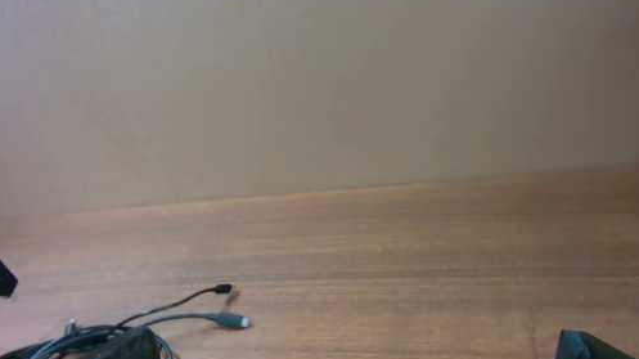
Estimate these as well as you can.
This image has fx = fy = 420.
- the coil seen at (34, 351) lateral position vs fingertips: 0.307 meters left.
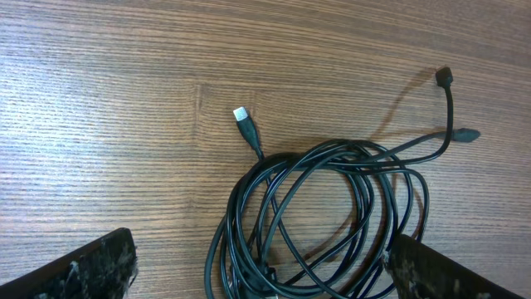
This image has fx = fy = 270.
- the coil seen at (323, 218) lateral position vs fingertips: 0.043 meters right.
